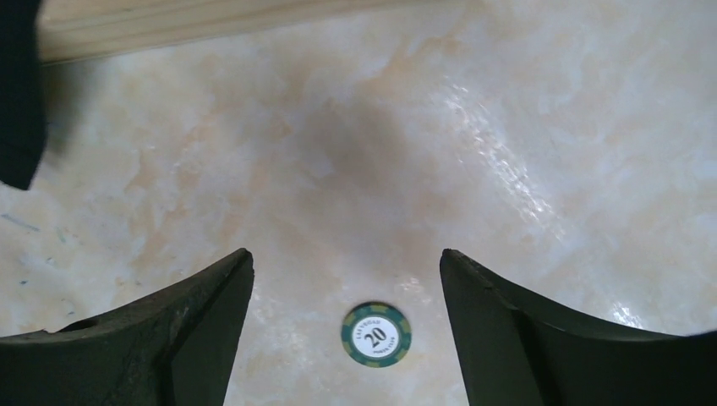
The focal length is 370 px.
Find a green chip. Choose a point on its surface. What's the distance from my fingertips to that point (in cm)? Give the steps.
Where the fingertips would meet: pixel (349, 256), depth ≈ 14.9 cm
Green chip: pixel (377, 327), depth ≈ 20.6 cm
Ahead = object depth - fingertip depth = 20.6 - 14.9 = 5.7 cm
Right of the fingertips ≈ 1.5 cm
Down from the fingertips ≈ 4.9 cm
Distance = √(ahead² + right² + down²) = √(5.7² + 1.5² + 4.9²) = 7.7 cm
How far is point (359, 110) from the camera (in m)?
0.18
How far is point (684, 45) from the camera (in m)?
0.16
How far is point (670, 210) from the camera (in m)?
0.18
